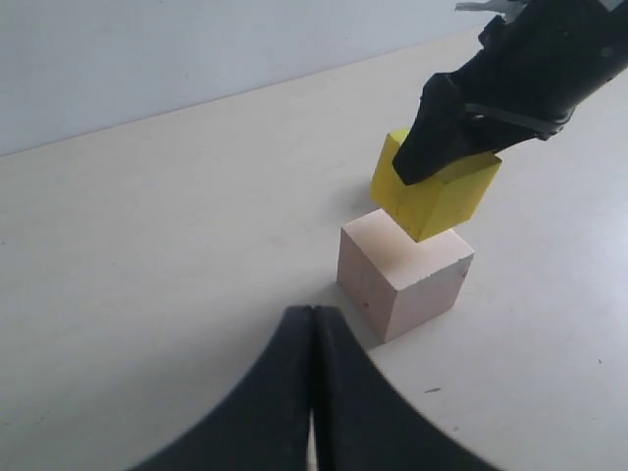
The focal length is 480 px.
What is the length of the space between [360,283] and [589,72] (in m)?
0.244

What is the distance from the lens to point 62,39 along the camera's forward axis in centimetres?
53.8

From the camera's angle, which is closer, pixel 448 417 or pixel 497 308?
pixel 448 417

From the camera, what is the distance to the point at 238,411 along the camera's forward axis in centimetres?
7.2

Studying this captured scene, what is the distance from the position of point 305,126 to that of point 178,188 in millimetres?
193

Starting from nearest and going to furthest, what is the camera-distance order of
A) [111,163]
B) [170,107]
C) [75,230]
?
[75,230], [111,163], [170,107]

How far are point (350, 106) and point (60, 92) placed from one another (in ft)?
1.204

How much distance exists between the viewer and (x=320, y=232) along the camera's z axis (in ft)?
1.681

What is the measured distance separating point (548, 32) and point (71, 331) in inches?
16.47

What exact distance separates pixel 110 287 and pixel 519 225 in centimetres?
42.3

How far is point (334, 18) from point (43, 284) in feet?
1.680

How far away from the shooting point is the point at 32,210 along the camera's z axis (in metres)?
0.524

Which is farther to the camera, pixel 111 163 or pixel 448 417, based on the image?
pixel 111 163

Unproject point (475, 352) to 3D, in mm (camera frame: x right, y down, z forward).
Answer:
(141, 120, 419)

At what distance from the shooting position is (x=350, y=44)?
74.8 centimetres

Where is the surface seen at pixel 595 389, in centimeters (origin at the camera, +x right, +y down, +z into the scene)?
(23.1, 14.3, 39.9)

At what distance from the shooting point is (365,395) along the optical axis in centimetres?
7.8

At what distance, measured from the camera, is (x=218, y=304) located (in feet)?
1.462

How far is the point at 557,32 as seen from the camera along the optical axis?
0.741 feet

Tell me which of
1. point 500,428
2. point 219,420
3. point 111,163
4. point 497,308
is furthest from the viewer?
point 111,163

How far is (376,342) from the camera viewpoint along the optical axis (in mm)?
422

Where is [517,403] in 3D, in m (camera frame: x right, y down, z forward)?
(0.164, 0.151, 0.388)

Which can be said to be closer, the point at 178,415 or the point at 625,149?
the point at 178,415
